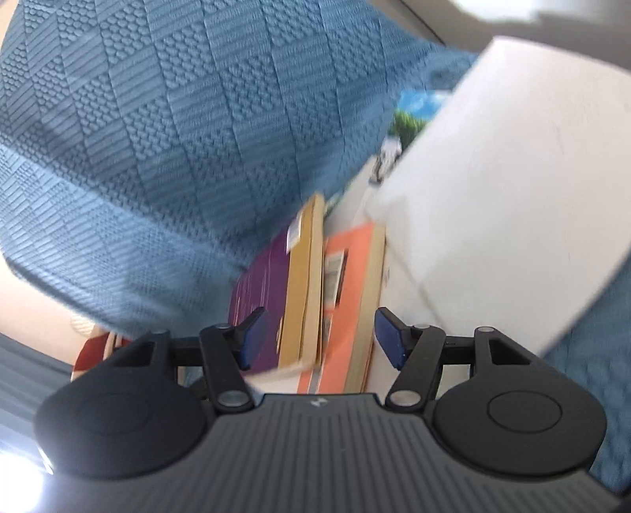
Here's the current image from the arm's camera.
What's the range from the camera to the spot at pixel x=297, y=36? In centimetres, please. 23.5cm
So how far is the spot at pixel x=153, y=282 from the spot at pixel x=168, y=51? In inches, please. 14.4in
